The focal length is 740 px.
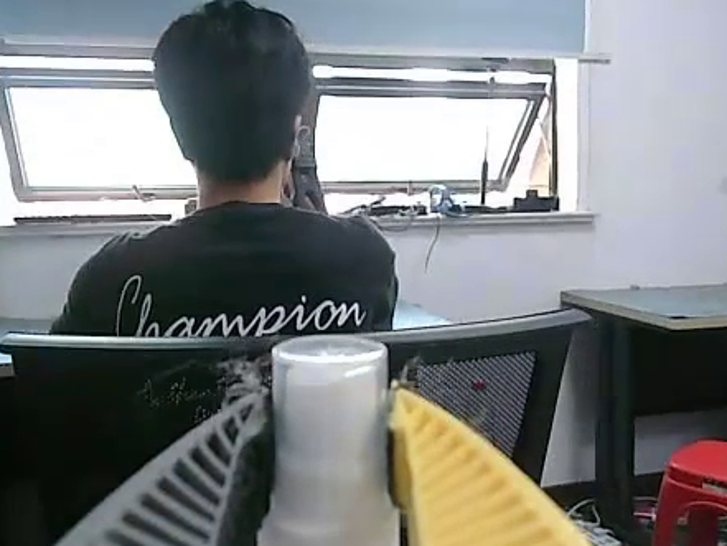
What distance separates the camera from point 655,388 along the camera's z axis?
80.00 inches

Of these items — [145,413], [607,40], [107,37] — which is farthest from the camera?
[607,40]

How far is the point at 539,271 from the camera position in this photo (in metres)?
2.016

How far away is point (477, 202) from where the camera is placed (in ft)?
6.661

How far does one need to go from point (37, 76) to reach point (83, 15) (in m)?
0.196

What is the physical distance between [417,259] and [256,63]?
118.5cm

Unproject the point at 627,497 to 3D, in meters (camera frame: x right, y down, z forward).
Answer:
(0.718, 0.610, 2.059)

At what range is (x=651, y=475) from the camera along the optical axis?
80.98 inches

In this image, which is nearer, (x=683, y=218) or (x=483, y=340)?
(x=483, y=340)

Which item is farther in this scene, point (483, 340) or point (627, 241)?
point (627, 241)

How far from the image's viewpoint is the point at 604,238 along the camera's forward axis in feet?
6.698

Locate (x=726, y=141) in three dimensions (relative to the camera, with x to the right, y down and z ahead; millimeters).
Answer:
(1012, -369, 2084)

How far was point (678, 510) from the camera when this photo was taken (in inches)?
61.74

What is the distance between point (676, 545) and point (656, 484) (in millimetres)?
485

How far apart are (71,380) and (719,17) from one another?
2.064 metres

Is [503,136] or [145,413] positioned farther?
[503,136]

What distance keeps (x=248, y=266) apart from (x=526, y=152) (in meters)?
1.390

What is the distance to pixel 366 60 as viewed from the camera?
1.828 m

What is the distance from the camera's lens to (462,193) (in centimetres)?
201.5

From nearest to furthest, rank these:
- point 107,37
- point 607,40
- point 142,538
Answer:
1. point 142,538
2. point 107,37
3. point 607,40

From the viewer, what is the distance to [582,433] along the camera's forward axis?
7.023 ft

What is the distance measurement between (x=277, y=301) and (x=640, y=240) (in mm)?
1523

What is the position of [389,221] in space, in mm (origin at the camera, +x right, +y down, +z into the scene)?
(68, -132, 1907)
